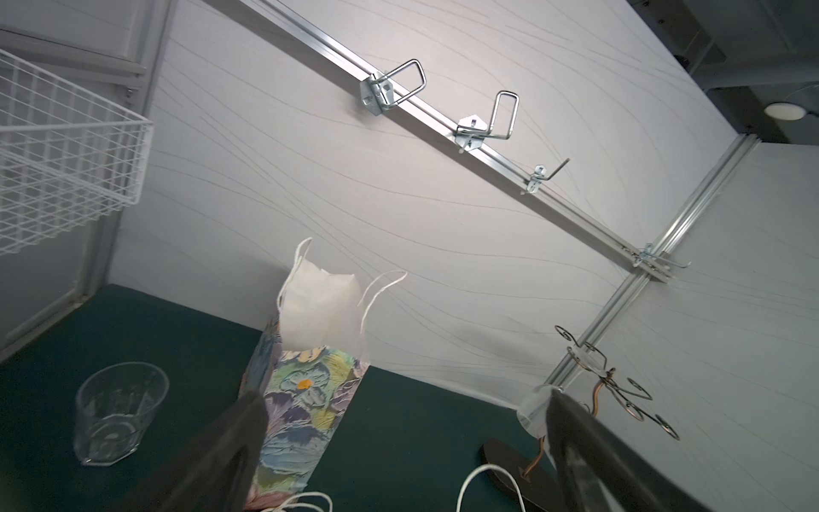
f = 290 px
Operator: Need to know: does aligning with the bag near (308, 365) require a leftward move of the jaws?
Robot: yes
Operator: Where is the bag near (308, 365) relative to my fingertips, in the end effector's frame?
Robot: 11.0 centimeters to the left, 17.4 centimeters down, 17.5 centimeters forward
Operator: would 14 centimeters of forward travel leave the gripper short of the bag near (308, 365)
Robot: yes
